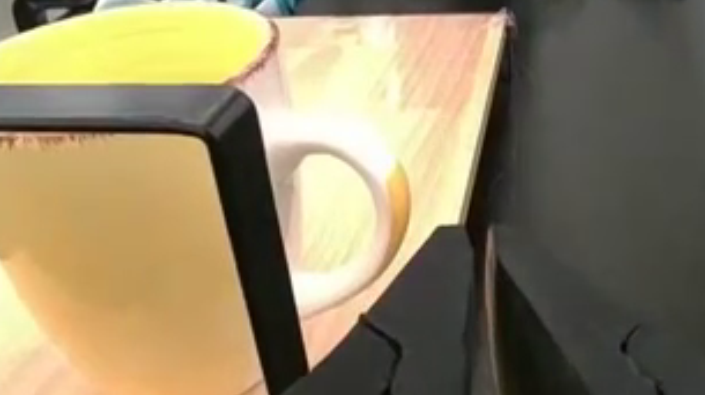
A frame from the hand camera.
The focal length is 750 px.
- Can you estimate how far the spot at [285, 352] is from the spot at [68, 65]? In inches, please. Format: JSON
- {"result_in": 5.8}
- Next, the distance between the spot at [468, 10] and the spot at [650, 282]. In inches, please. Format: JSON
- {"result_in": 13.9}
- Work out whether the spot at [620, 19] or the spot at [285, 352] is the more distant one. Format: JSON
- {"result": "spot at [620, 19]"}
- Distance of the spot at [468, 10] from camera < 10 inches? Format: JSON
- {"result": false}
- From where this photo was taken, how far away is the spot at [209, 322]? In inches, please. Format: JSON
- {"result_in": 7.8}
- Compute the depth of the spot at [179, 222] in camera coordinates. In inches, please. Format: JSON
- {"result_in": 6.9}
- Checking: how far is the spot at [68, 65] from my camera right now? In inches, please. Format: JSON
- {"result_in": 8.8}
